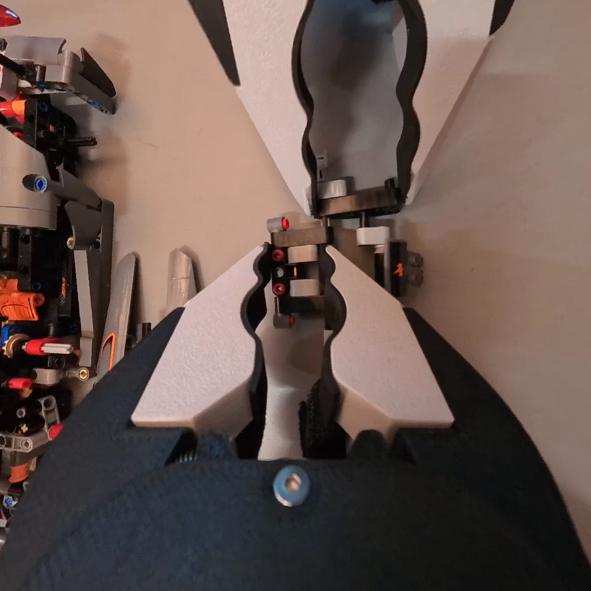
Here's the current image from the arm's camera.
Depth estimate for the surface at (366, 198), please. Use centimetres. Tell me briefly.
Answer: Relative to the camera, the surface at (366, 198) sits at a depth of 13.4 centimetres.
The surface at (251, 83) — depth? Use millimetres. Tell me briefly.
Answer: The camera is separated from the surface at (251, 83) by 95 millimetres.
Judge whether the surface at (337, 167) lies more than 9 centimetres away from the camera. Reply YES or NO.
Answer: YES
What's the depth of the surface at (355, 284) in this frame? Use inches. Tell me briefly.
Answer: Along the camera's viewing axis, the surface at (355, 284) is 4.1 inches out.
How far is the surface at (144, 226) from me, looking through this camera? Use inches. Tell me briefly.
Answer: The camera is separated from the surface at (144, 226) by 6.7 inches.
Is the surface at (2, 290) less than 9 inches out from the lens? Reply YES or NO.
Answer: YES
